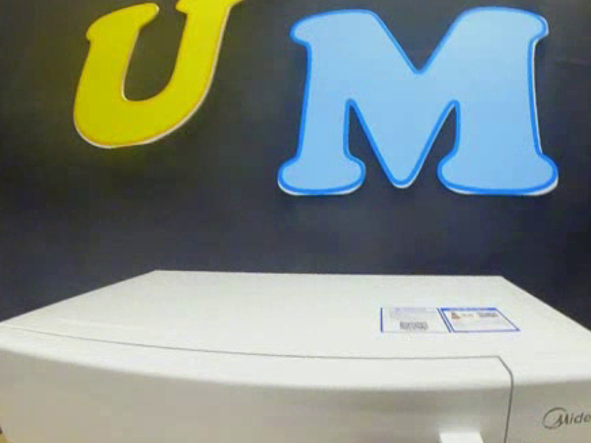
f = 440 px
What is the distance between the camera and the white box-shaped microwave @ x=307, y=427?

17.5 centimeters

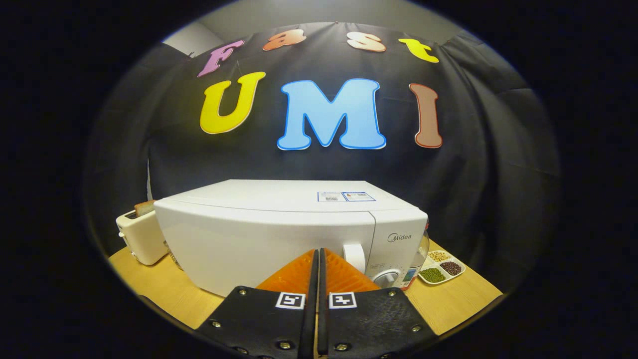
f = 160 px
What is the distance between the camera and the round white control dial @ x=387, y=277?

16.4 centimeters

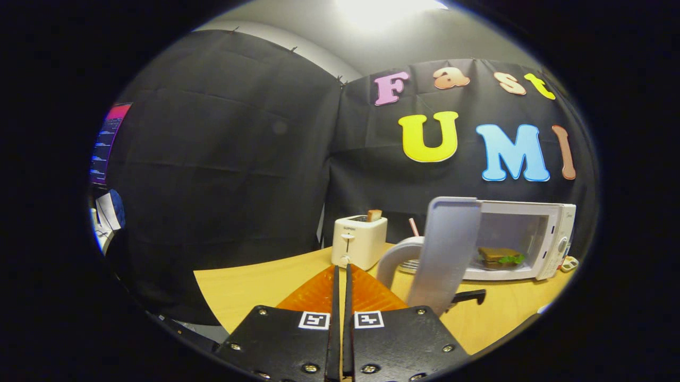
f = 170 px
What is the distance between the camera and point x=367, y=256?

44.3 centimeters

